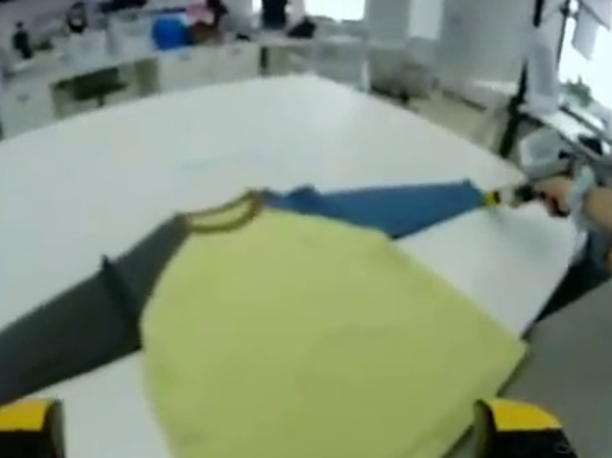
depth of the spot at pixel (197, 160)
65 centimeters
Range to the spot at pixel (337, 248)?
46 centimeters
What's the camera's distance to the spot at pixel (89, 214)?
48 centimeters
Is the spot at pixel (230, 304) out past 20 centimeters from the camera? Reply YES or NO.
YES
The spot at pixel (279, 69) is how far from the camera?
304 centimeters
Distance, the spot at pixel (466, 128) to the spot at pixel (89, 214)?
358 centimeters
